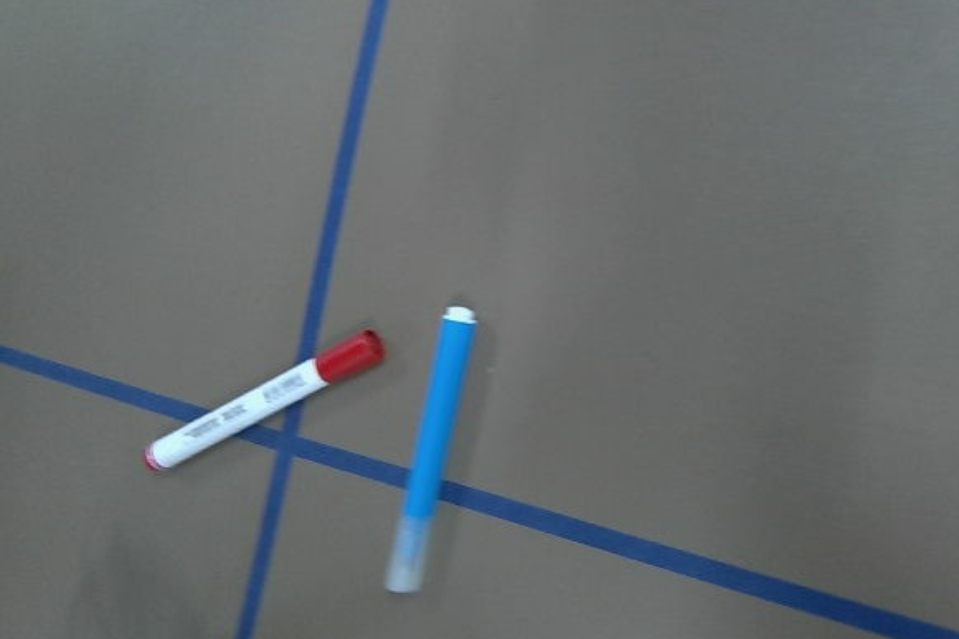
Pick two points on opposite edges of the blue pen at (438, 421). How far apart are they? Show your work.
Physical size ≈ 14.2 cm
Opposite edges: (401, 592), (463, 308)
Apparent size = √((463 − 401)² + (592 − 308)²) = 291 px
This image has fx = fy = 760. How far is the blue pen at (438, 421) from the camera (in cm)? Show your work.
Depth = focal length × physical size ÷ apparent size = 760 × 14.2 ÷ 291 = 37.1 cm
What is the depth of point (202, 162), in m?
0.421
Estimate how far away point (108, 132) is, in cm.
44.3
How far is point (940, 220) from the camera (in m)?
0.310
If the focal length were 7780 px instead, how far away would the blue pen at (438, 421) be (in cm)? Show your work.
Depth = focal length × physical size ÷ apparent size = 7780 × 14.2 ÷ 291 = 379.6 cm
